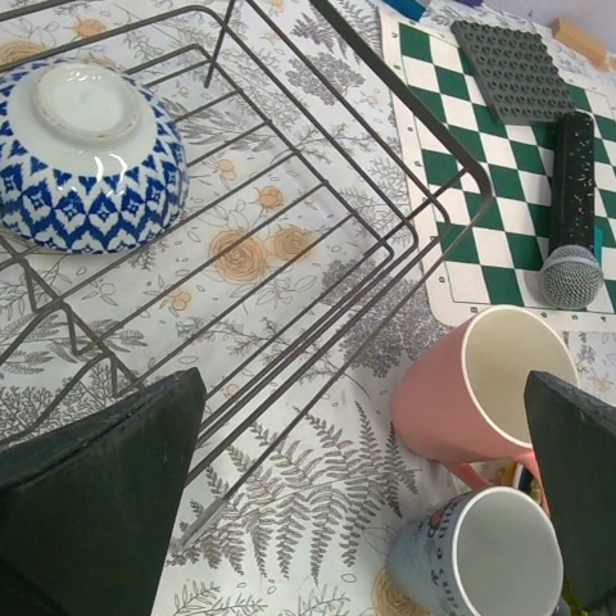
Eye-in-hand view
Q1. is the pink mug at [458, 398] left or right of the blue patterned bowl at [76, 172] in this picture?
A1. right

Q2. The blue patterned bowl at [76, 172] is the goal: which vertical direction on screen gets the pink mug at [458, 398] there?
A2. up

